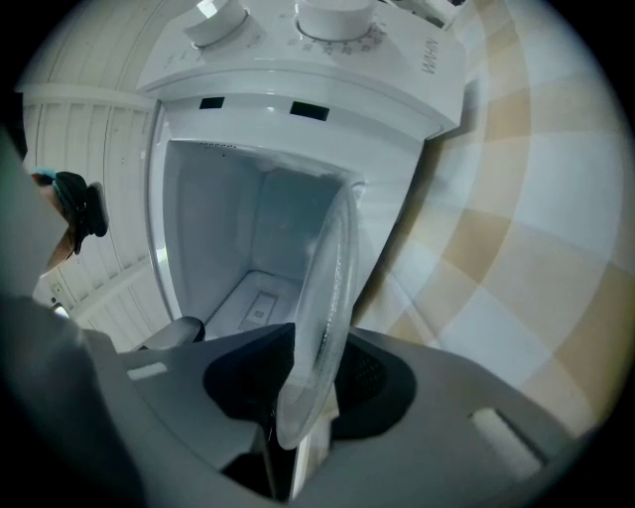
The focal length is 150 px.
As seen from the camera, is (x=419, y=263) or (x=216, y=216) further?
(x=216, y=216)

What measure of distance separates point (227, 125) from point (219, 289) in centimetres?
28.6

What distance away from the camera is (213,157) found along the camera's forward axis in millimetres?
152

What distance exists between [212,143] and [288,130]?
0.07 meters

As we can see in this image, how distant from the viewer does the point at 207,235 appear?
7.98 inches

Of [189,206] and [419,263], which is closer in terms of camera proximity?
[419,263]

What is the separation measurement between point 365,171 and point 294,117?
60 mm

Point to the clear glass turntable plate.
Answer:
(327, 298)

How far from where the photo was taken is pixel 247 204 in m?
0.32

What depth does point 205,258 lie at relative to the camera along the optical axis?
0.21m

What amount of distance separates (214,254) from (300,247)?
0.688 feet

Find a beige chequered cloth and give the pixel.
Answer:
(517, 247)

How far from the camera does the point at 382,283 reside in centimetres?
13.0

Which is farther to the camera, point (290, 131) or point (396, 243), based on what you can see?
point (396, 243)

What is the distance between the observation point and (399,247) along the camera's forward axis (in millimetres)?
119

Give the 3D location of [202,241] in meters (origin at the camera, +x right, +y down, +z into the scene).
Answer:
(-0.168, -0.014, 0.193)

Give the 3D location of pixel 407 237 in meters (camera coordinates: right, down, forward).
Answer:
(0.075, -0.011, 0.111)

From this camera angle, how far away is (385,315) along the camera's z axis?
4.46 inches

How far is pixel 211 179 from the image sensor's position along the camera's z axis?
17.0 cm
